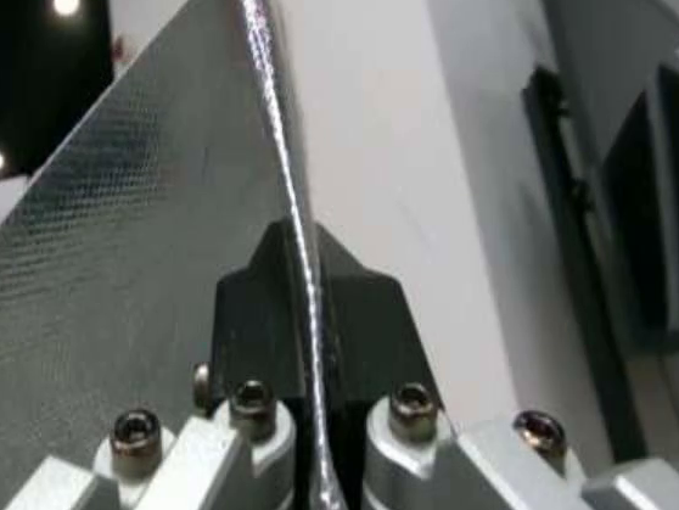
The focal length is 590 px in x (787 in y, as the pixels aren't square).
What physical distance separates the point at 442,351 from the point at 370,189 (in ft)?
0.951

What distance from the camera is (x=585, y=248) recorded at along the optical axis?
102.2 cm

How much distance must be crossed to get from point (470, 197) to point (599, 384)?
0.296 meters

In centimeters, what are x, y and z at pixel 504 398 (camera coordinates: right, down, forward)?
(25.3, 16.8, 97.8)

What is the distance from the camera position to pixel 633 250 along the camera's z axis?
2.856ft

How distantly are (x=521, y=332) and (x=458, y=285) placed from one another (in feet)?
0.377

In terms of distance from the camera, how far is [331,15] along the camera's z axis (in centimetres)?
129.9

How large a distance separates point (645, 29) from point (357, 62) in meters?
0.530

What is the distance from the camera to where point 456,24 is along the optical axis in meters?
1.187

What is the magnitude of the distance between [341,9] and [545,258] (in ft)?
1.841

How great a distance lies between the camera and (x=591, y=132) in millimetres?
875

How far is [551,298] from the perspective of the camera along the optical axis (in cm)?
113.4

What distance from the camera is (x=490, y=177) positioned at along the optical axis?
1.113 metres

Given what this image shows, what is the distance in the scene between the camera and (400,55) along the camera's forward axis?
3.847 feet

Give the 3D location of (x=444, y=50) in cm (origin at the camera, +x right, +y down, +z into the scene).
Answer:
(19.0, -28.3, 112.8)

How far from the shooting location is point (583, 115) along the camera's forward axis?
88.2 cm

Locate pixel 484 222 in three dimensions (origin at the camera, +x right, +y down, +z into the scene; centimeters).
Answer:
(24.3, -4.2, 105.9)
